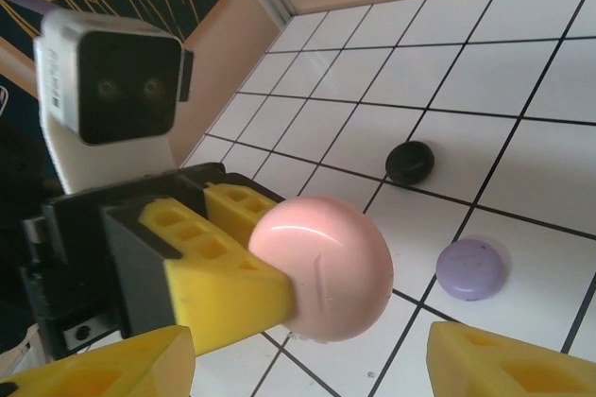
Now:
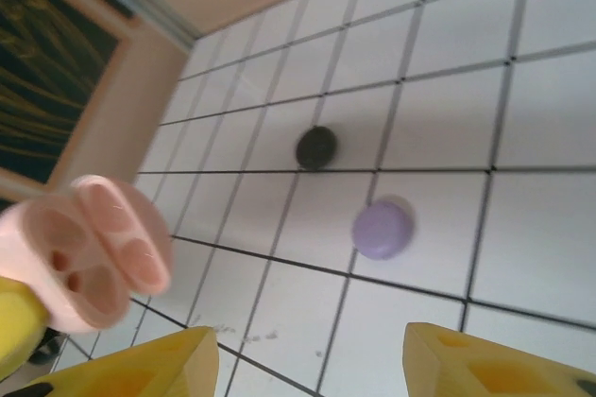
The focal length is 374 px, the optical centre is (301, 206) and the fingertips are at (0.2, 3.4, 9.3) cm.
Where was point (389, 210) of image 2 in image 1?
[485, 252]
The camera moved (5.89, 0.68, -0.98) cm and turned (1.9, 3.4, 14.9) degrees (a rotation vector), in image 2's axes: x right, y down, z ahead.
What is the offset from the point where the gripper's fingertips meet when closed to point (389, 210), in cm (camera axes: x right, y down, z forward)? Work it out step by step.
Same point in image 1: (485, 252)
Lens distortion: small
Corrected for the turn = (485, 252) rotated by (-1.9, -3.4, -14.9) degrees = (466, 218)
Shift in x = 466 - 389 = 77 px
Pixels from centre = 466 - 301 = 165 px
Depth = (focal length * move right - pixels from centre * move ahead) / shift = (374 * 5.89 - 165 * (-0.98)) / 77 = (2202.86 - (-161.7)) / 77 = 2364.56 / 77 = 30.7 cm
Right of the camera = (x - centre x) * depth / focal length = (389 - 301) * 30.7 / 374 = 7.2 cm
Down from the camera = (y - centre y) * depth / focal length = (210 - 206) * 30.7 / 374 = 0.3 cm
Offset = (right, down, depth) - fingertips = (7.2, 0.3, 30.7) - (0.2, 3.4, 9.3) = (7.0, -3.1, 21.4) cm
Would closing now pinch that exact spot? no
